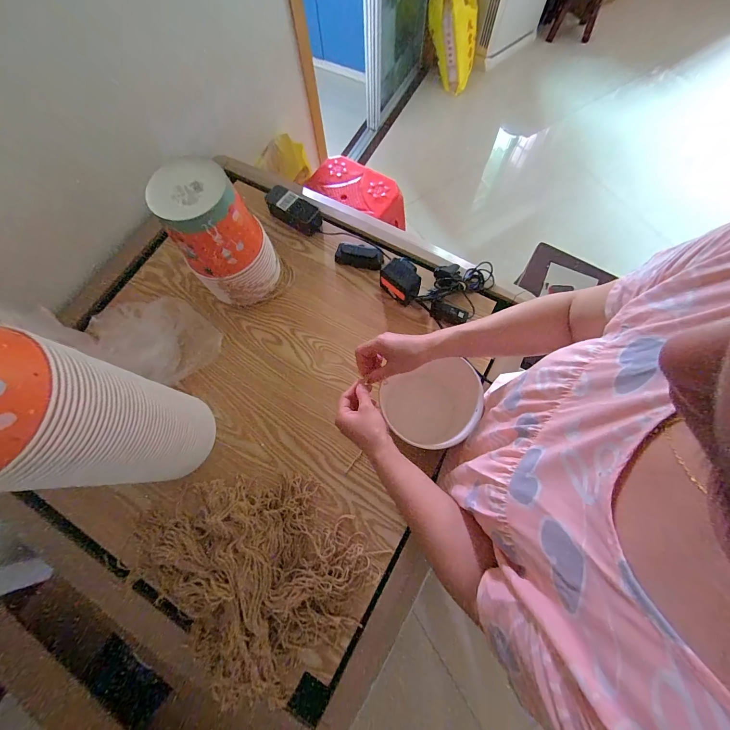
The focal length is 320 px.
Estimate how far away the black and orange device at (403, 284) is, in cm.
67.7
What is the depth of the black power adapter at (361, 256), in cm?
73.6
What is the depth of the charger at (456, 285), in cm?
69.3
